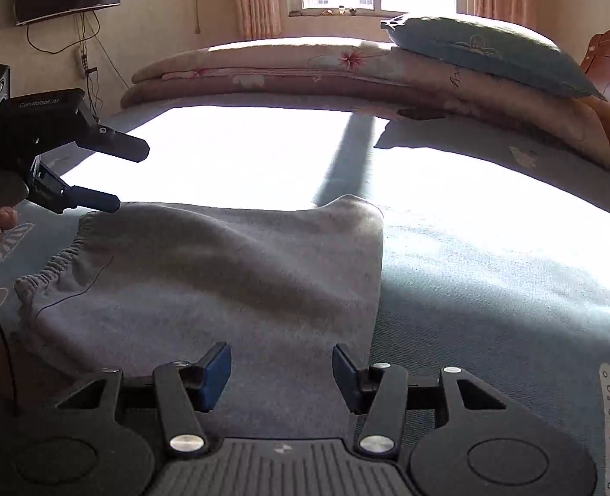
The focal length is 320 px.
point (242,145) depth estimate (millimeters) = 590
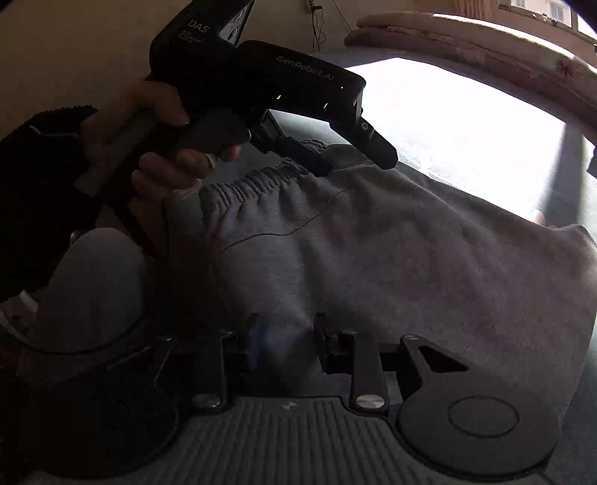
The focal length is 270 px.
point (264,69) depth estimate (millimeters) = 130
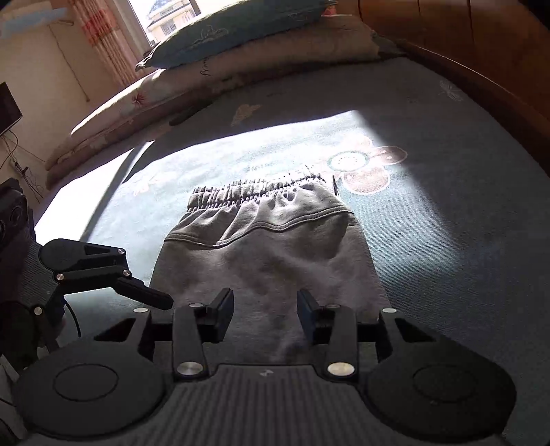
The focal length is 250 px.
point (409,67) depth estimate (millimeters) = 499
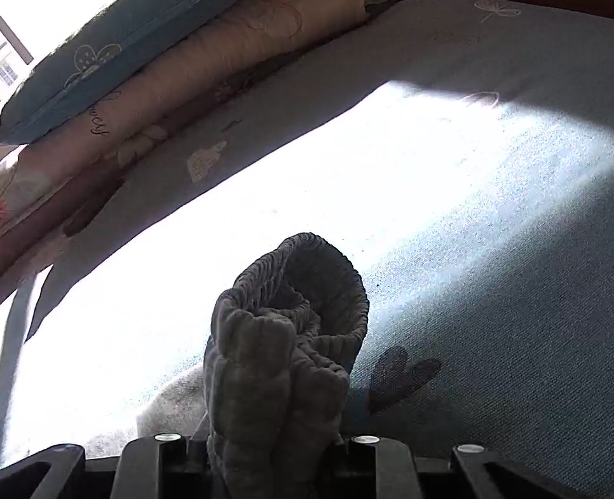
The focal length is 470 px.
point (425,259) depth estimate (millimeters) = 281
